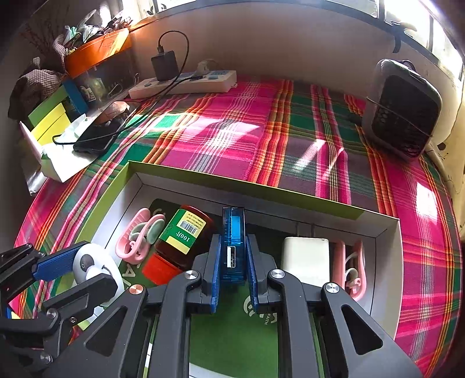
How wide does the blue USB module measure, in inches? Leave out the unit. 0.6
